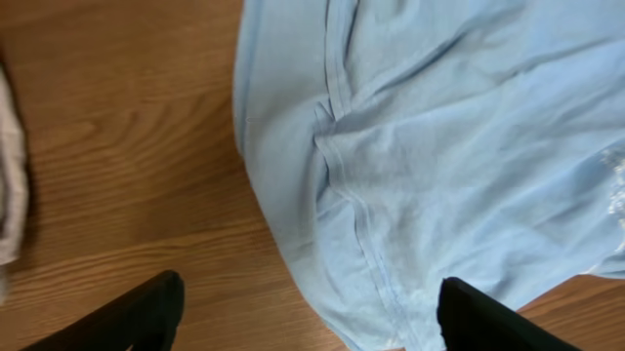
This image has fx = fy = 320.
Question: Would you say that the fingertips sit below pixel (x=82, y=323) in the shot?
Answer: no

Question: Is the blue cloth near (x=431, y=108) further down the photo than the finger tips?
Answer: no

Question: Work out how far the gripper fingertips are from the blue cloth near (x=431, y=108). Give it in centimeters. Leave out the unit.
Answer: 24.3

